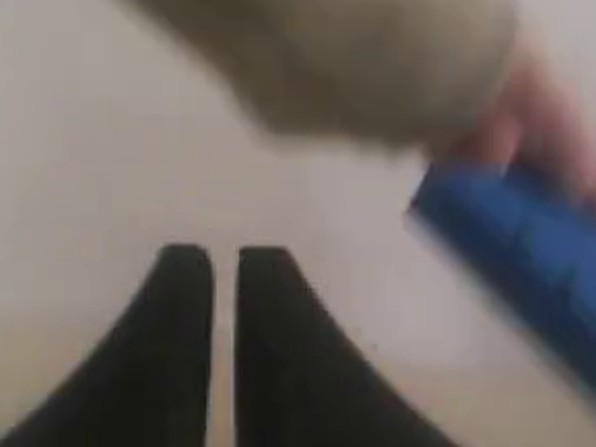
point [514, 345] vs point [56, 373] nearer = Point [56, 373].
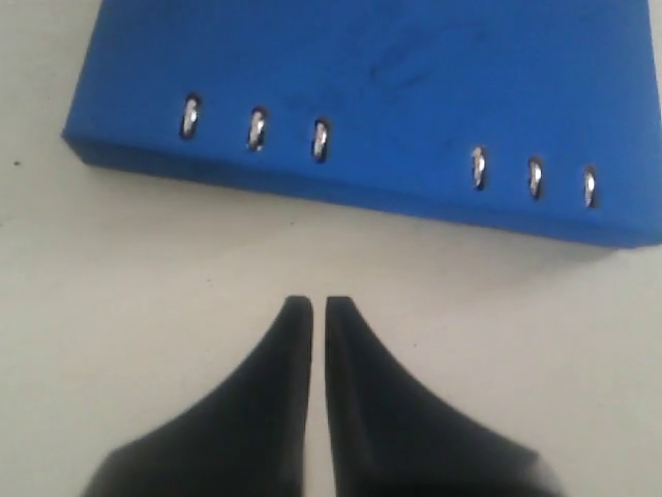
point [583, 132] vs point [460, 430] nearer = Point [460, 430].
